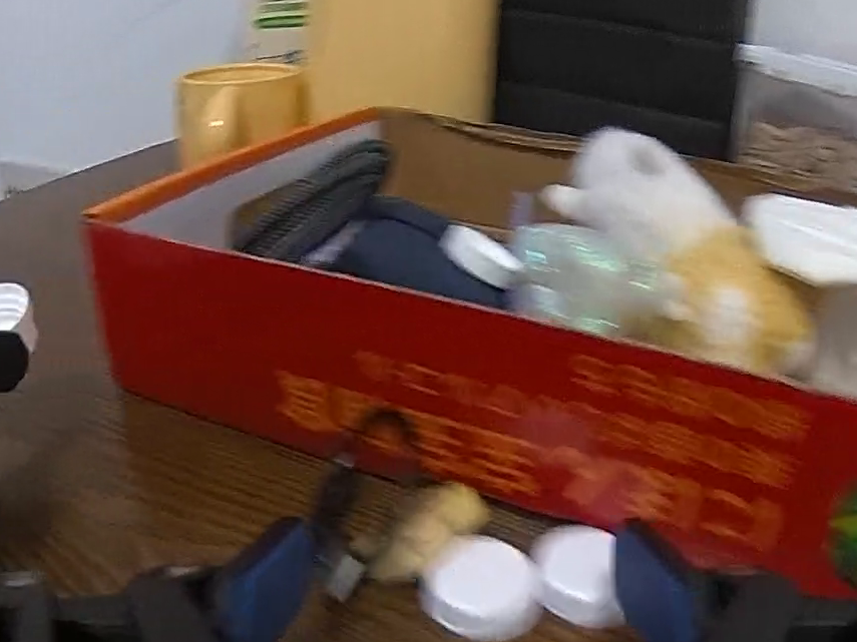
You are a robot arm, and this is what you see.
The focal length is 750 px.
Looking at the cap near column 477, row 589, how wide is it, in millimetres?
31 millimetres
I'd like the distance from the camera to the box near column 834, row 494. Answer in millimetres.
177 millimetres
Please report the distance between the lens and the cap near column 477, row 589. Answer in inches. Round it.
7 inches
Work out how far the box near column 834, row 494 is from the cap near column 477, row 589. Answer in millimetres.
98 millimetres
